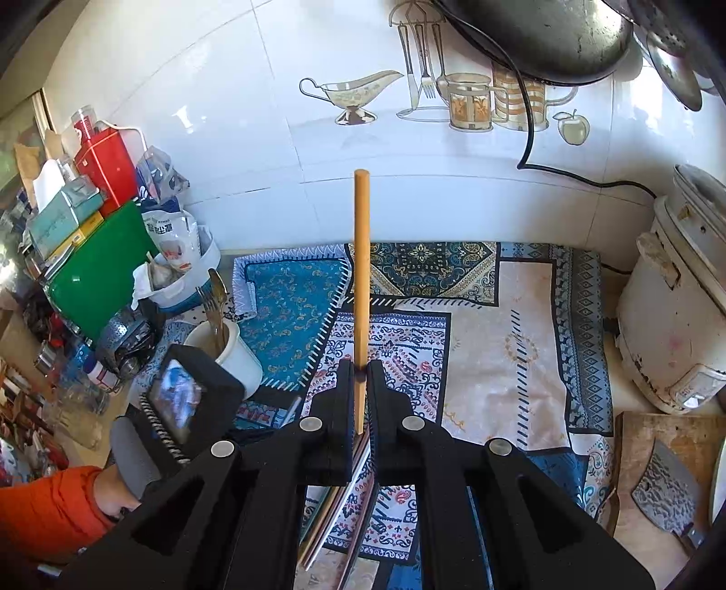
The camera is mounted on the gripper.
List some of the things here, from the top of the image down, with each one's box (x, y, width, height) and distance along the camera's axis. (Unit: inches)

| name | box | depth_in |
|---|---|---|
| patchwork tablecloth | [234, 242, 379, 327] | 13.6 |
| metal fork | [196, 287, 30, 70] | 13.2 |

